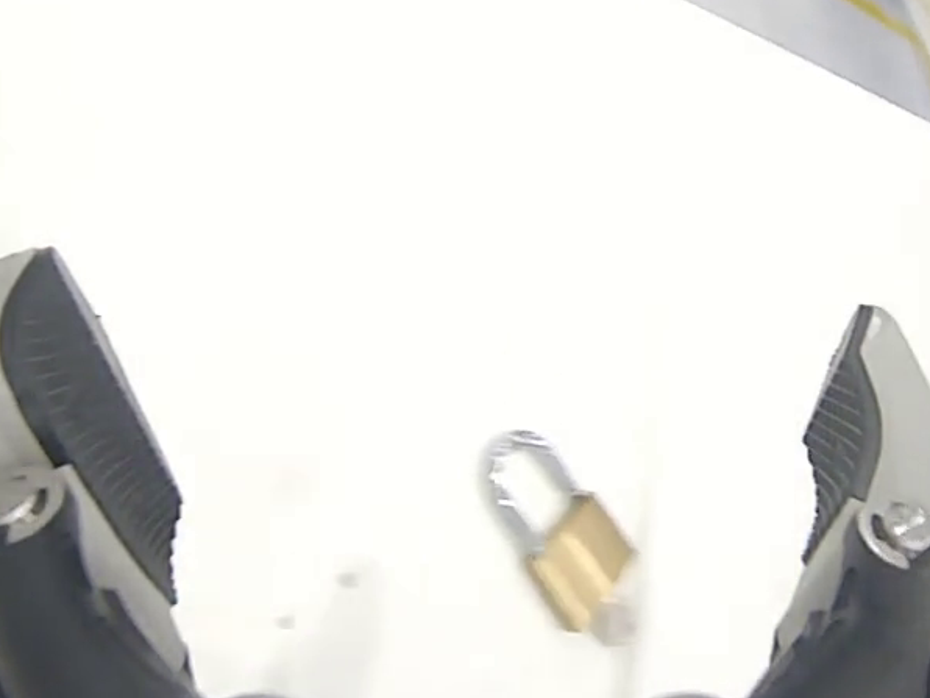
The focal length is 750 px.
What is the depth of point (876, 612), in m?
0.07
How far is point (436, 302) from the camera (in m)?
0.30
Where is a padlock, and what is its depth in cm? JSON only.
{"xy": [578, 562], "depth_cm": 29.9}
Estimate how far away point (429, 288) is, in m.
0.30
